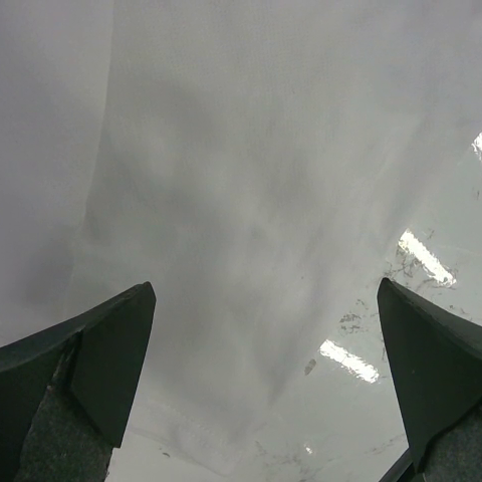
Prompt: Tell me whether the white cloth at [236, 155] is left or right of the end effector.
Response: For the white cloth at [236, 155], it's left.

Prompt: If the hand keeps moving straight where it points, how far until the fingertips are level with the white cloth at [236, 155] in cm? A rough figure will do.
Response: Looks like 6 cm.

